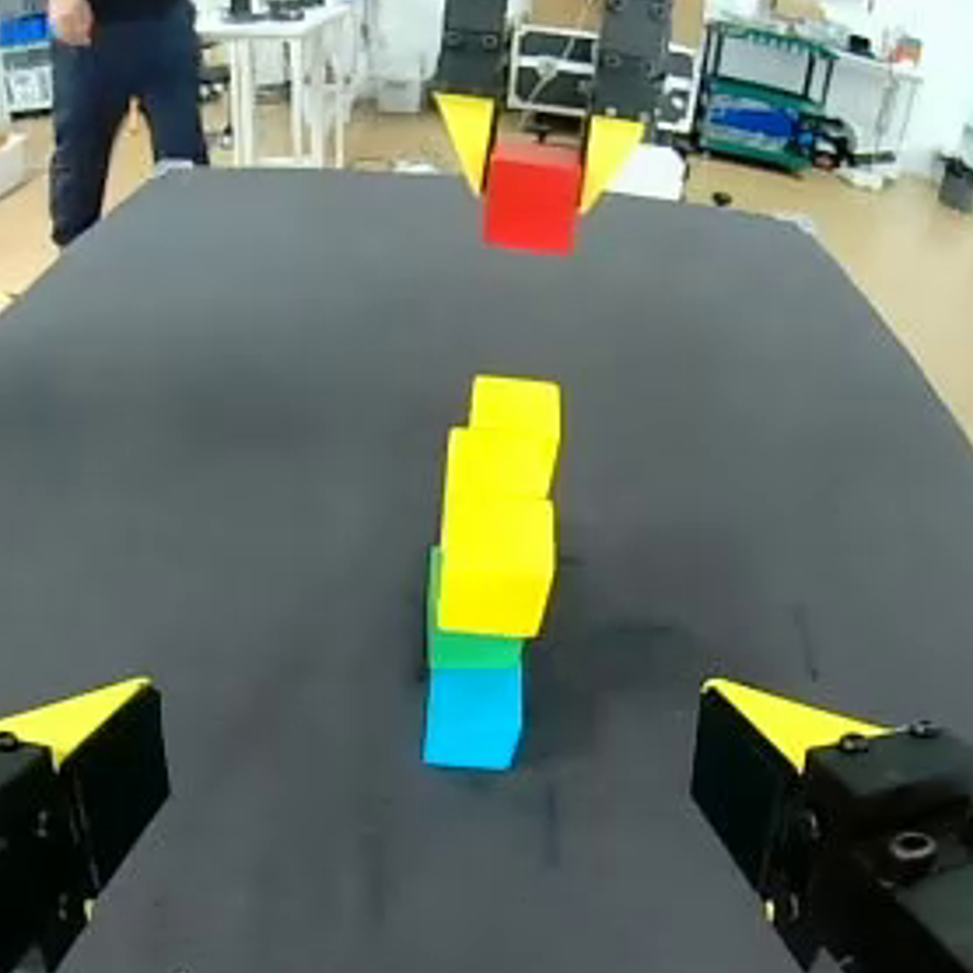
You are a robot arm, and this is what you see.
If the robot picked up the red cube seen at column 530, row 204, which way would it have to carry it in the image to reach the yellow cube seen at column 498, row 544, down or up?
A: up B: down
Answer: B
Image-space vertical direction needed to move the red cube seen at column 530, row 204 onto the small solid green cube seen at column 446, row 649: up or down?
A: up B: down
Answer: B
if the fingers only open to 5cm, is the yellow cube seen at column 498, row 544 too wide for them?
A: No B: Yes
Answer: A
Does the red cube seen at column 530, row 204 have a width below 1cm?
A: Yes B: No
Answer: B
